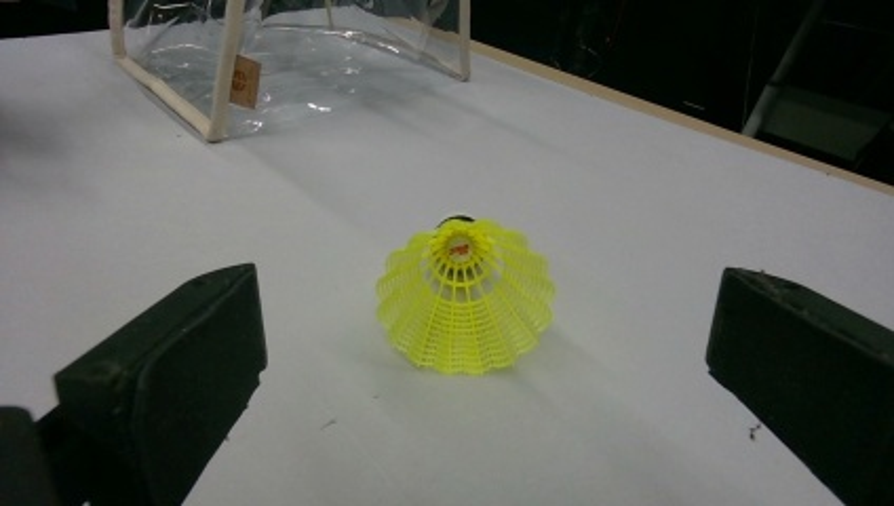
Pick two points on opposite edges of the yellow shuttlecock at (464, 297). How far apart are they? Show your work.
True span ≈ 6.8 cm
Edge pixels: (460, 371), (470, 219)
Apparent span = sqrt((470 - 460)^2 + (371 - 219)^2) = 152 px
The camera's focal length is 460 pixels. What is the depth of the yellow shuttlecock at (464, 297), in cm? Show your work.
Depth = focal length * true span / apparent span = 460 * 6.8 / 152 = 20.6 cm
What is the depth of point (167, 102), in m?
0.344
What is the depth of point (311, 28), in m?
0.530
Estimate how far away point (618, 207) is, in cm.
28.4
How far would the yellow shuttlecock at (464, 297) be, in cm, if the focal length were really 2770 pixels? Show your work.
Depth = focal length * true span / apparent span = 2770 * 6.8 / 152 = 123.9 cm
